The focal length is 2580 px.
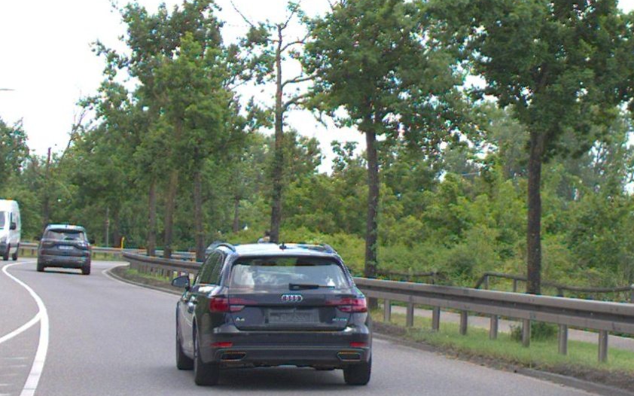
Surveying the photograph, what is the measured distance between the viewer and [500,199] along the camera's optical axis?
6682cm

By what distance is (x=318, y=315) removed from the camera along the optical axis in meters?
24.6

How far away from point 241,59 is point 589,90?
124ft

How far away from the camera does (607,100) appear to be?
1406 inches

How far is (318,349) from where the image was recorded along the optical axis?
2456 centimetres

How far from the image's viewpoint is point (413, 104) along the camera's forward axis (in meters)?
46.8

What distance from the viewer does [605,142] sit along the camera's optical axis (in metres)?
38.0

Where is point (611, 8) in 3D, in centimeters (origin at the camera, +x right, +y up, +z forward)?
(408, 261, 3600)

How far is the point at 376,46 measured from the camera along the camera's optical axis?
154 feet

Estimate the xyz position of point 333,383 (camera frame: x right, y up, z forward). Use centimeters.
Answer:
(17, -192, 2681)

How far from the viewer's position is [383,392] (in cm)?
2551

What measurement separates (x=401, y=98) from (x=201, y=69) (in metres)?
22.7

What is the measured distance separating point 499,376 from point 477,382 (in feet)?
3.57

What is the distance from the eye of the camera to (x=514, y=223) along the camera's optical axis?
6008 centimetres

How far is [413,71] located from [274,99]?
2319 cm

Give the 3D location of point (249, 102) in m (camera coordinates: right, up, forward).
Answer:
(-1.88, 2.64, 71.96)
